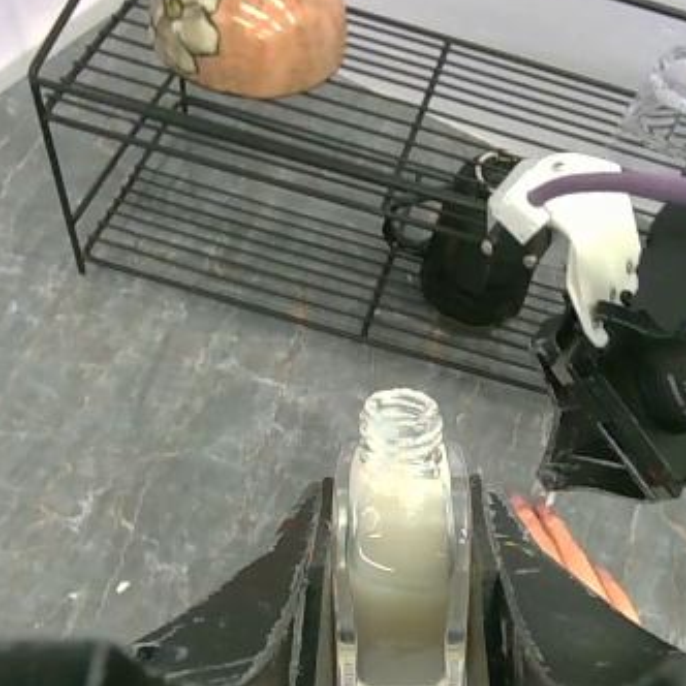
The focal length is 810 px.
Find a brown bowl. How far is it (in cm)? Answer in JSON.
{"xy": [248, 19], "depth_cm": 48.4}
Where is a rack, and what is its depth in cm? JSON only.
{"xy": [253, 205], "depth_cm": 65.5}
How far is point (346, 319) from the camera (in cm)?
61.1
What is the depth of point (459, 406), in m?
0.590
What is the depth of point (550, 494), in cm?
56.3
